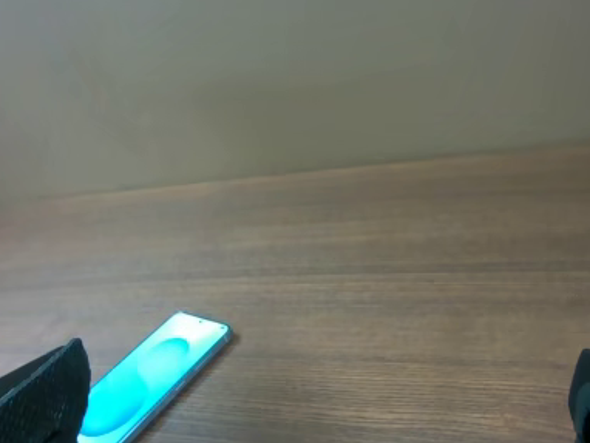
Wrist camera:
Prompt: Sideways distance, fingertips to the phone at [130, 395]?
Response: Roughly 14.2 cm to the left for the phone at [130, 395].

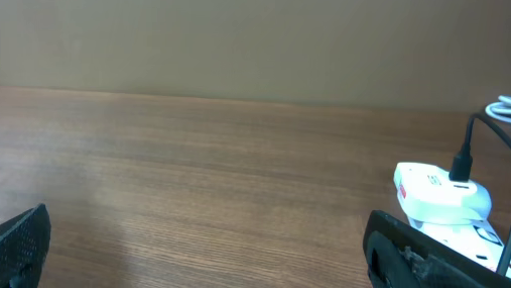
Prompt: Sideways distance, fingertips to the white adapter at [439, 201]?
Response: Roughly 20.8 cm to the right for the white adapter at [439, 201].

